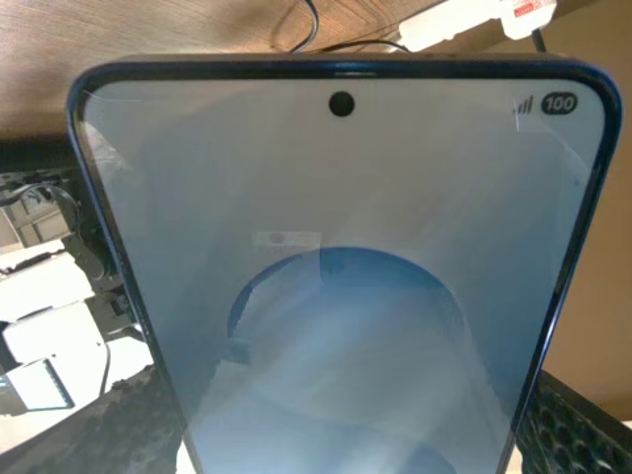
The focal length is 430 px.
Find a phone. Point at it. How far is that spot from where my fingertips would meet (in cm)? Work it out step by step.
Where the fingertips would meet: at (353, 389), depth ≈ 9.5 cm
Phone: at (346, 196), depth ≈ 6.7 cm
Forward = object depth - fingertip depth = 6.7 - 9.5 = -2.8 cm
Right of the fingertips ≈ -0.1 cm
Down from the fingertips ≈ -4.0 cm
Distance = √(forward² + right² + down²) = √((-2.8)² + (-0.1)² + (-4.0)²) = 4.9 cm
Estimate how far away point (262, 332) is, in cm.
7.9
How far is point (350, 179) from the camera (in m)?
0.066
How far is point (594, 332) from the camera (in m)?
0.854
